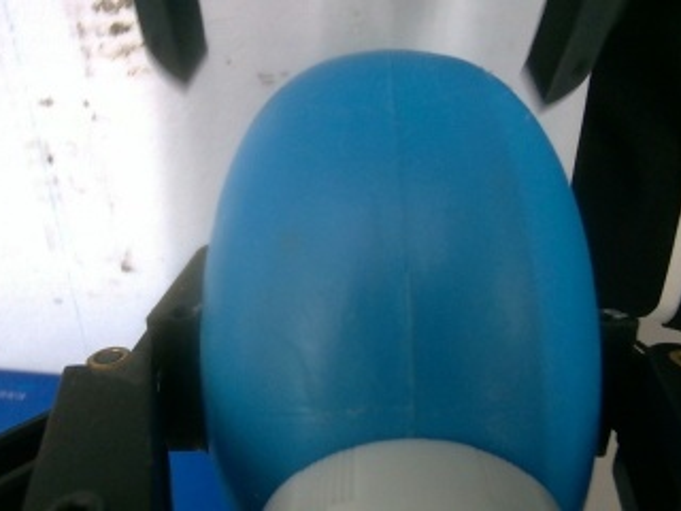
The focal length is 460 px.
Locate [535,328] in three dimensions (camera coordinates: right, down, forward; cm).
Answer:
(2.7, 1.0, 6.5)

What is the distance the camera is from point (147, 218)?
0.273 meters

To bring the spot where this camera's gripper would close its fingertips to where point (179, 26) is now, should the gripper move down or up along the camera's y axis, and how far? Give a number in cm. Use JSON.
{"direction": "up", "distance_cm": 6.8}

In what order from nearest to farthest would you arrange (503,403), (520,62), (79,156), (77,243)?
(503,403)
(520,62)
(79,156)
(77,243)

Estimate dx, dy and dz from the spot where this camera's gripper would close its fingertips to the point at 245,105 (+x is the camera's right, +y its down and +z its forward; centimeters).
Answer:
(-5.7, -8.8, 13.3)

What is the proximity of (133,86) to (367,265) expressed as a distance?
234mm

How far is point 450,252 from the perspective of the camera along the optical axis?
0.217ft

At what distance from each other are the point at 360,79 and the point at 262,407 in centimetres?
5.6

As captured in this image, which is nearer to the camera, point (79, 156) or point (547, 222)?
point (547, 222)

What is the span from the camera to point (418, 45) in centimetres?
23.2

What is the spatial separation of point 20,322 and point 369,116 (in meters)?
0.329

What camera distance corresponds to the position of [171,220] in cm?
27.3

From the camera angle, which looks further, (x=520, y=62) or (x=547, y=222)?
(x=520, y=62)

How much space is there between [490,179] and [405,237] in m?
0.016

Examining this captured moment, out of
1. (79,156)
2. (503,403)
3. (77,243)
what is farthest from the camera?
(77,243)

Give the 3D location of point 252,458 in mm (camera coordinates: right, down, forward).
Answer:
(-13, 30, 67)

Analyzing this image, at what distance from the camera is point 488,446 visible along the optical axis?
0.211 ft

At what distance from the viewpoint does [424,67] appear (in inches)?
3.22

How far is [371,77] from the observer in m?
0.079

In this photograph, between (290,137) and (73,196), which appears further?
(73,196)

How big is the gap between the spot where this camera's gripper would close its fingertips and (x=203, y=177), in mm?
179

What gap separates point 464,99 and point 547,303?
3.6cm

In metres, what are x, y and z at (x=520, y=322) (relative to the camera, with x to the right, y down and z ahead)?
(0.025, 0.009, 0.065)

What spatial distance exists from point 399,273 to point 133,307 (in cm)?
27.3

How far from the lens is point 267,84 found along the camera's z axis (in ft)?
0.795

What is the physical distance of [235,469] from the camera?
0.070m

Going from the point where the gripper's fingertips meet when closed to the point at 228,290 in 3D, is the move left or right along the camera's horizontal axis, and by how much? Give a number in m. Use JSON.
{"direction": "left", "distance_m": 0.023}
